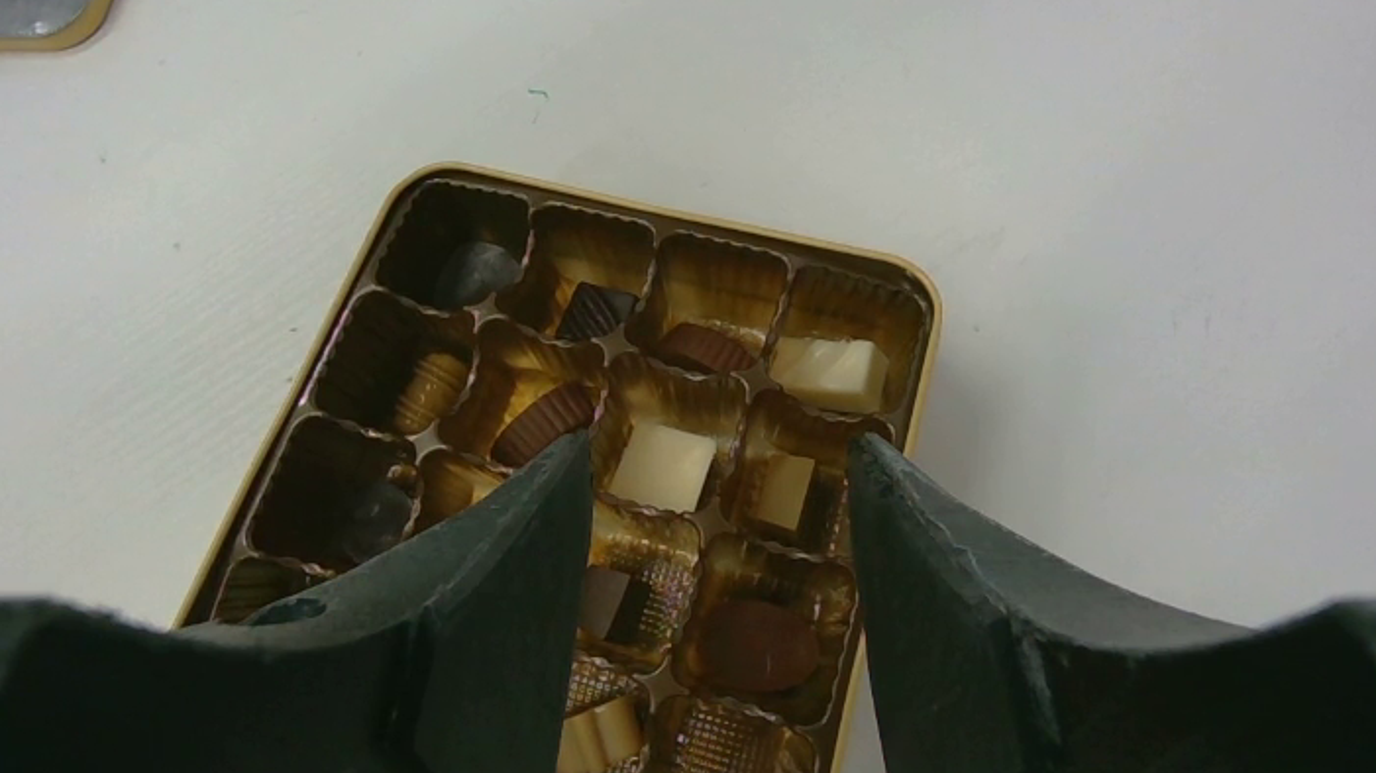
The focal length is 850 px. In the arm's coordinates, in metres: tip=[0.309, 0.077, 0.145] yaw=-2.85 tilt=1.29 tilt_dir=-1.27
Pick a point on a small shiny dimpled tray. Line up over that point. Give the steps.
Small shiny dimpled tray: pixel (554, 310)
Going straight down, the gripper lands at: (741, 553)
Error right in the picture ≈ -0.063 m
Error up in the picture ≈ 0.084 m
Picture right, in the arm's axes = (cos(yaw), sin(yaw)) = (cos(-2.85), sin(-2.85)) = (-0.958, -0.287)
Picture up, in the arm's axes = (-sin(yaw), cos(yaw)) = (0.287, -0.958)
Move = error right × picture right + error up × picture up = -0.063 × (-0.958, -0.287) + 0.084 × (0.287, -0.958) = (0.084, -0.062) m
Goal = tip + move = (0.309, 0.077) + (0.084, -0.062) = (0.393, 0.015) m
Distance to move = √(0.084² + (-0.062)²) = 0.104 m
Lined up to begin with (within 0.02 m)? 0.104 ≥ 0.02, so no
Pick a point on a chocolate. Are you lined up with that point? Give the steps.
Chocolate: pixel (566, 409)
Going straight down, the gripper lands at: (741, 553)
Error right in the picture ≈ -0.054 m
Error up in the picture ≈ 0.046 m
Picture right, in the arm's axes = (cos(yaw), sin(yaw)) = (cos(-2.85), sin(-2.85)) = (-0.958, -0.287)
Picture up, in the arm's axes = (-sin(yaw), cos(yaw)) = (0.287, -0.958)
Move = error right × picture right + error up × picture up = -0.054 × (-0.958, -0.287) + 0.046 × (0.287, -0.958) = (0.065, -0.029) m
Goal = tip + move = (0.309, 0.077) + (0.065, -0.029) = (0.374, 0.048) m
Distance to move = √(0.065² + (-0.029)²) = 0.071 m
Lined up (within 0.02 m)? 0.071 ≥ 0.02, so no
